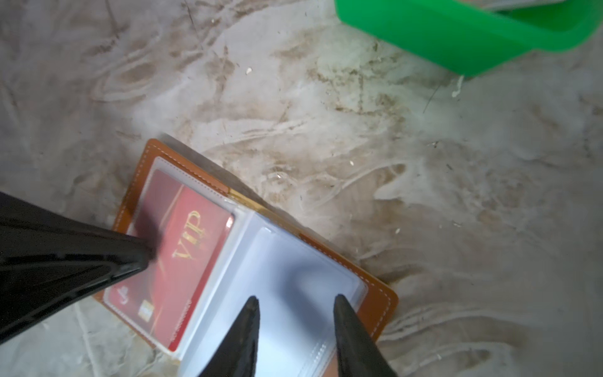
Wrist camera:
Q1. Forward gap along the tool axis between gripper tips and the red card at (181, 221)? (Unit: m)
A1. 0.035 metres.

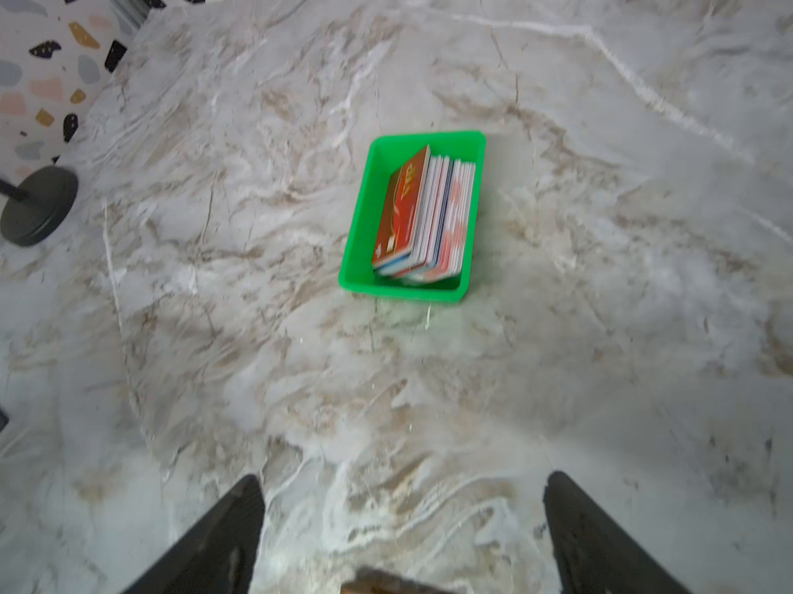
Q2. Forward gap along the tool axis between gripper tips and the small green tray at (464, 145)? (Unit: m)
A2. 0.224 metres.

